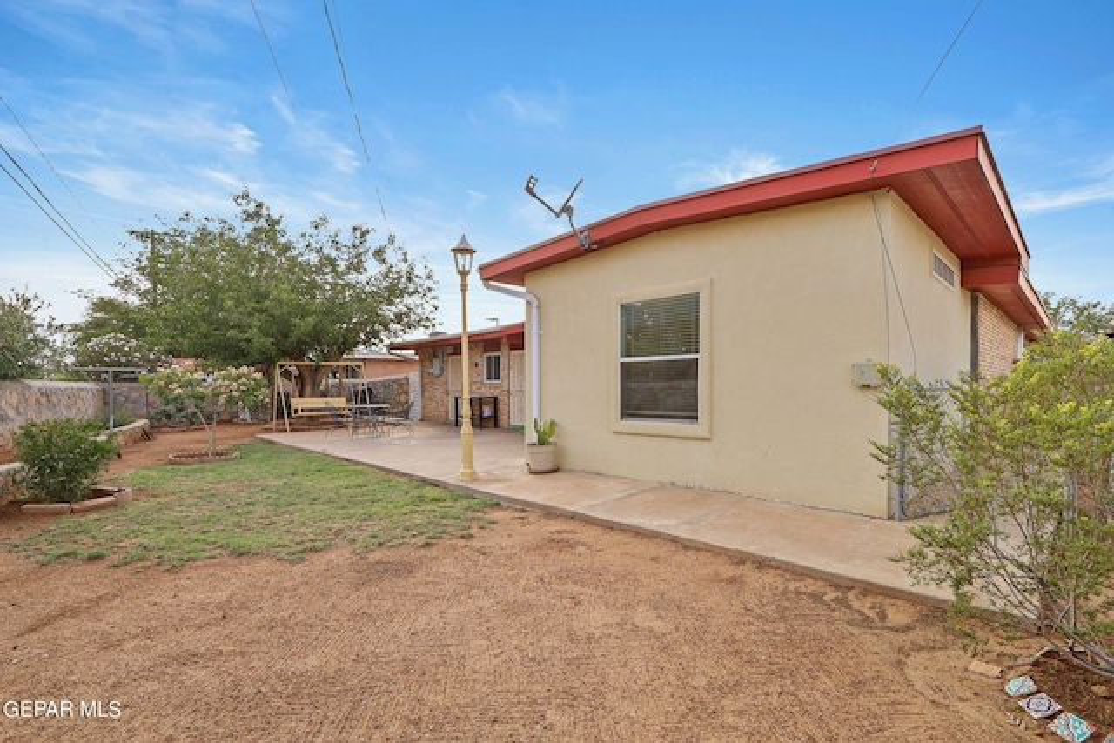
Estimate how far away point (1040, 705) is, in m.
1.94
